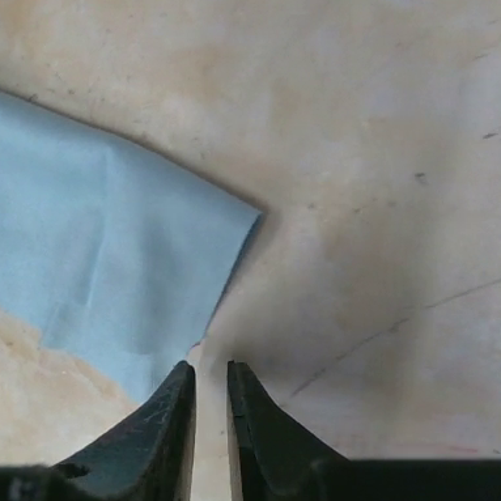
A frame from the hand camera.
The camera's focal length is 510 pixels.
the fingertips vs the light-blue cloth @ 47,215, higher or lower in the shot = Lower
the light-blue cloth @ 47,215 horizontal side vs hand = Left
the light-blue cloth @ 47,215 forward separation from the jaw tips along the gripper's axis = 4.6 centimetres
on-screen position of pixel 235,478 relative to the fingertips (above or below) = Below
